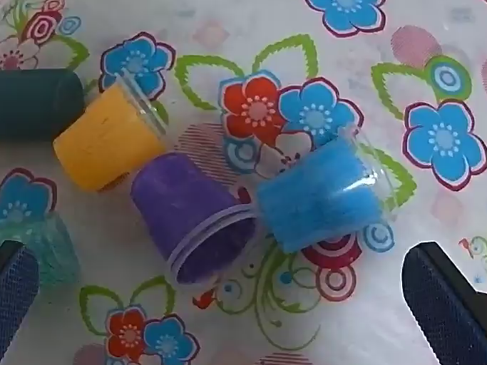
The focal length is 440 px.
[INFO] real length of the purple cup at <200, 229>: 9 cm.
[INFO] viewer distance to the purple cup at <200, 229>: 25 cm.
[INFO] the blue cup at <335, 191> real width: 6 cm.
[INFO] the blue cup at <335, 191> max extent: 8 cm.
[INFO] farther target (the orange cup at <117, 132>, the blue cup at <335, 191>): The orange cup.
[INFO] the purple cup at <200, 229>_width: 6 cm.
